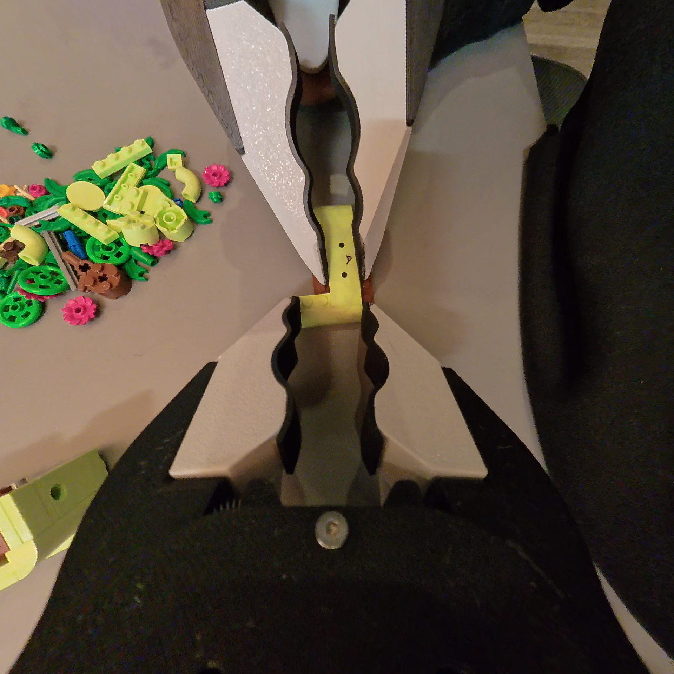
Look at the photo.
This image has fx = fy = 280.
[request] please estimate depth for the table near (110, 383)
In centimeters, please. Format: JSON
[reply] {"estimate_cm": 13.8}
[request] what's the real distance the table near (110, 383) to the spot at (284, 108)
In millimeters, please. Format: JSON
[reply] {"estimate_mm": 145}
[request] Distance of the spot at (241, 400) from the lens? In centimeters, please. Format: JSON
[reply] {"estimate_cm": 8.1}
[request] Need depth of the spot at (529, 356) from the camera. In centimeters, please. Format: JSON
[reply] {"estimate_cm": 15.5}
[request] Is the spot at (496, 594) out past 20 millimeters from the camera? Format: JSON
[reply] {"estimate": true}
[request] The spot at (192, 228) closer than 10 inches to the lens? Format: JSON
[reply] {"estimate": true}
